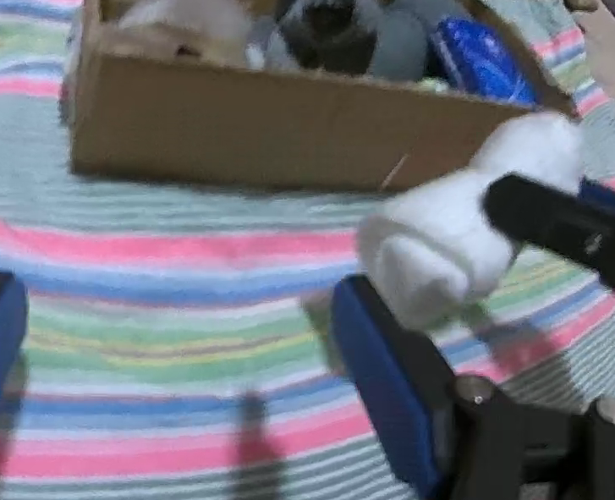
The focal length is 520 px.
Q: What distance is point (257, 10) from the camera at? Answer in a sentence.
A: The camera is separated from point (257, 10) by 27.3 cm.
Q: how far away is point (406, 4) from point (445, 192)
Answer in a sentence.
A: Point (445, 192) and point (406, 4) are 16.4 cm apart.
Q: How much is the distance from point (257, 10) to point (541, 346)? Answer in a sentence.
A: The distance separating point (257, 10) and point (541, 346) is roughly 24.7 cm.
